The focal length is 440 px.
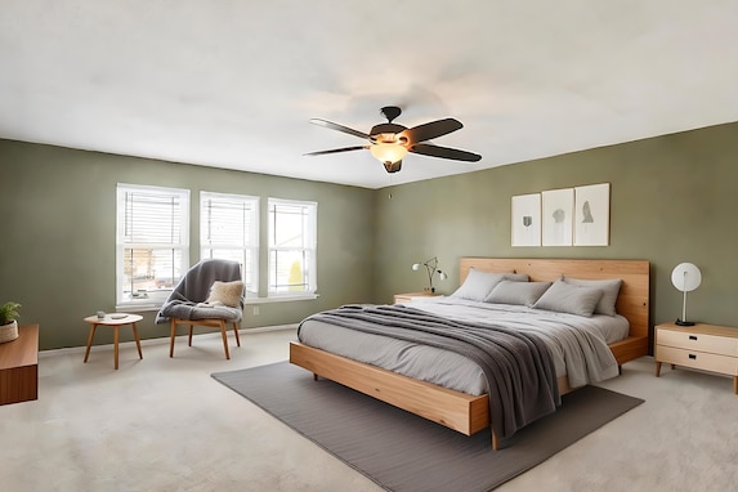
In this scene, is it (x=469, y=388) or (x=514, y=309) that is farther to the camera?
(x=514, y=309)

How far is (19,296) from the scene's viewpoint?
458cm

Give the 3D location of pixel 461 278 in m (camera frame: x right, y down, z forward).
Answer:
(1.29, 0.46, 6.13)

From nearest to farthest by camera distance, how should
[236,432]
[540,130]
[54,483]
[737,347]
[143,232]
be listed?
1. [54,483]
2. [236,432]
3. [737,347]
4. [540,130]
5. [143,232]

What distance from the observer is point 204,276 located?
5327mm

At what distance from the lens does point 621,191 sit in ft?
15.3

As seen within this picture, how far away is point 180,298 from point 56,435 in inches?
97.6

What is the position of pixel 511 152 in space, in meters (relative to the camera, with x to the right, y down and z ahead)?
(1.64, -1.07, 5.06)

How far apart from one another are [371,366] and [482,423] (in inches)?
38.8

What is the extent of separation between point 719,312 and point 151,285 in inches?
240

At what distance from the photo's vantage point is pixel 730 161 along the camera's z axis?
3.96 meters

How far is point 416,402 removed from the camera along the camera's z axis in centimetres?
281

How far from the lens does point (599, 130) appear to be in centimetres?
419

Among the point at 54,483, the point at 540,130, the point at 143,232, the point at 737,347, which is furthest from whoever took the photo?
the point at 143,232

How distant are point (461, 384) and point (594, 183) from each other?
331 centimetres

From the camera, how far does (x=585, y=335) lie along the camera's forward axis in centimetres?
354

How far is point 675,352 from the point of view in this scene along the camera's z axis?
3830mm

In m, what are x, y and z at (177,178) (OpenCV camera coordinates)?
(-2.42, -0.85, 5.56)

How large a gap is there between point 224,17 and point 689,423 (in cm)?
376

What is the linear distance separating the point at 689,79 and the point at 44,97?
181 inches

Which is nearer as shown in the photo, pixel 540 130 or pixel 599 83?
pixel 599 83

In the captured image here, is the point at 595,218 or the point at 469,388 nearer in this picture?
the point at 469,388

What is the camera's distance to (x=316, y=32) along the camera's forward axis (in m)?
2.35
